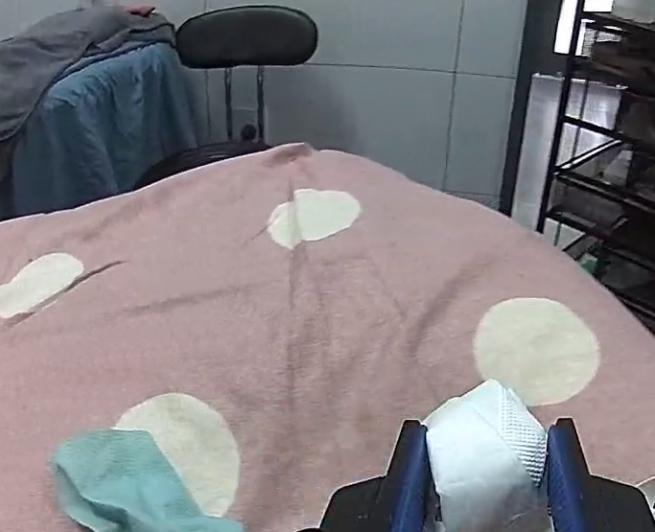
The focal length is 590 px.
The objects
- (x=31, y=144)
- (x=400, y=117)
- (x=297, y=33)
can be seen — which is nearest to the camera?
(x=31, y=144)

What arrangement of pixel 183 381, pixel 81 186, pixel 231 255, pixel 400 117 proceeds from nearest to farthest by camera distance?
pixel 183 381, pixel 231 255, pixel 81 186, pixel 400 117

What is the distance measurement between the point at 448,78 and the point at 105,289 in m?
1.08

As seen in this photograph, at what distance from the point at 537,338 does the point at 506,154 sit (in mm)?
1121

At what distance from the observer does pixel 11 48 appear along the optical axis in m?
0.86

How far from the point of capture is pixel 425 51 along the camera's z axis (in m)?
1.24

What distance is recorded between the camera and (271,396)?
288 millimetres

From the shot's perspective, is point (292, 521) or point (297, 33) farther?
point (297, 33)

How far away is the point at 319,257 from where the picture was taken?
0.35 meters

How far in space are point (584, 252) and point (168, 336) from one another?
696 mm

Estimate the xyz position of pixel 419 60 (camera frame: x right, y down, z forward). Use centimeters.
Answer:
(18.8, -45.9, 125.2)

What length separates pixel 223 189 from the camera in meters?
0.43

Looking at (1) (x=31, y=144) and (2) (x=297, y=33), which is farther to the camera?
(2) (x=297, y=33)

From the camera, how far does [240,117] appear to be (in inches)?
52.57

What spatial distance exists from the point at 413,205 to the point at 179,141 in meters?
0.93

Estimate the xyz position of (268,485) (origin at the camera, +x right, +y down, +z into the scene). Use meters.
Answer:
(-0.032, 0.102, 0.266)

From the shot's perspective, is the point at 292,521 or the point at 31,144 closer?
the point at 292,521

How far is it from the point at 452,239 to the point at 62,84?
0.75 metres

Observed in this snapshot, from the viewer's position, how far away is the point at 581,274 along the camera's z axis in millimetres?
351

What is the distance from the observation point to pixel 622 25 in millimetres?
615

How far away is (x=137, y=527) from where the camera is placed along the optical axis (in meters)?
0.22

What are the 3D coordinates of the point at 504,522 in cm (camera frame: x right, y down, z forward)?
(3.4, 5.3, 10.8)

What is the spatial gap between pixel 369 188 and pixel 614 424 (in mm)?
243
